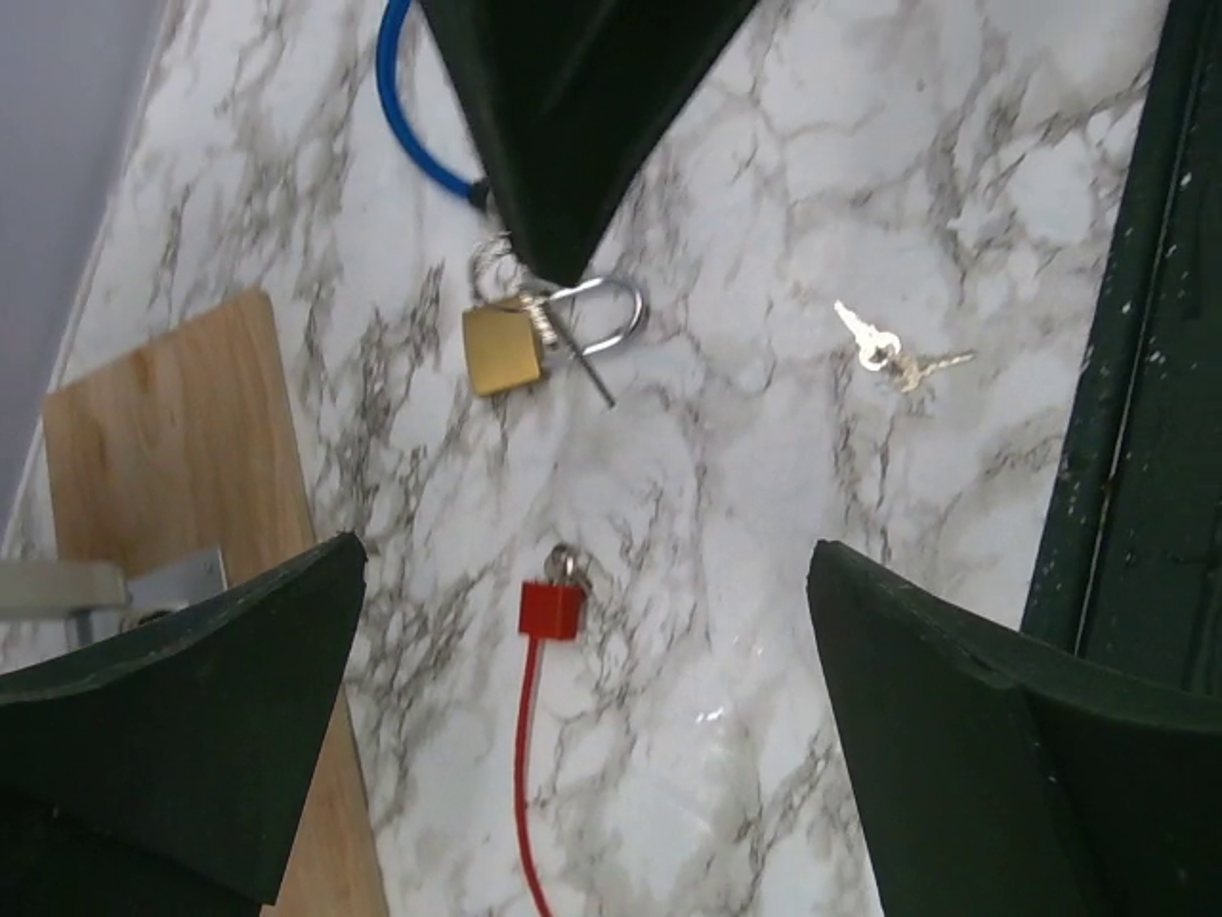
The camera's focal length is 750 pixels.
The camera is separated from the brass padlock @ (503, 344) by four hundred fifty-two millimetres.
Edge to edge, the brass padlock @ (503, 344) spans forty-six millimetres.
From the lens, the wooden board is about five hundred thirty-three millimetres away.
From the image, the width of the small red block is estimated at thirty-four millimetres.
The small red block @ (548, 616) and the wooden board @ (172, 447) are three hundred twenty-two millimetres apart.
